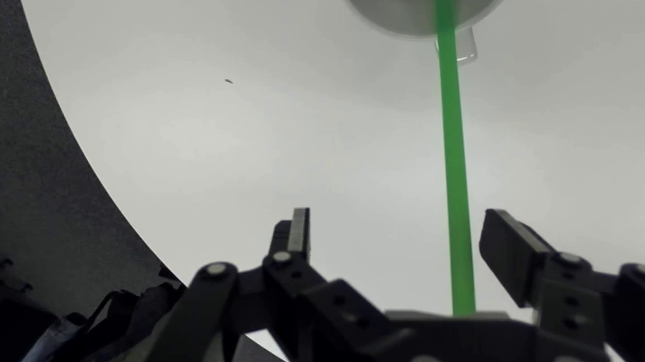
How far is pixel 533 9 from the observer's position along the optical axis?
0.255 metres

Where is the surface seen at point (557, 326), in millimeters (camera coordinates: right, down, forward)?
(52, 32, 85)

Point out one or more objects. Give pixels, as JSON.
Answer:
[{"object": "green straw", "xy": [455, 163]}]

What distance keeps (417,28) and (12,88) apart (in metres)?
1.963

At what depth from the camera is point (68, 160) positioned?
1.805m

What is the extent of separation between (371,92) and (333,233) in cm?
19.3

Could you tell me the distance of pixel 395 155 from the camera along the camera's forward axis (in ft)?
1.181

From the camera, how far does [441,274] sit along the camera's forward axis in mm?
447

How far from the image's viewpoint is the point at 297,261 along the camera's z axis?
117 millimetres

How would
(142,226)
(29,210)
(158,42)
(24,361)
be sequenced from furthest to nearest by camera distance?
(29,210) > (24,361) > (142,226) > (158,42)

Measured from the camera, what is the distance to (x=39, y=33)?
38.8cm

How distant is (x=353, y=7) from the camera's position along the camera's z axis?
0.181m

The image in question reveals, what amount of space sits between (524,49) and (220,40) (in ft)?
0.798

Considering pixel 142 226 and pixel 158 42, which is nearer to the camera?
pixel 158 42

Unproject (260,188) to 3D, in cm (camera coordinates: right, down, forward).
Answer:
(-7.2, 0.8, 44.1)

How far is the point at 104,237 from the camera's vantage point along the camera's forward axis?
2.180m

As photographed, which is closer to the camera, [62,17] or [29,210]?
[62,17]

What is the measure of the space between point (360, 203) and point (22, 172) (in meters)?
2.244
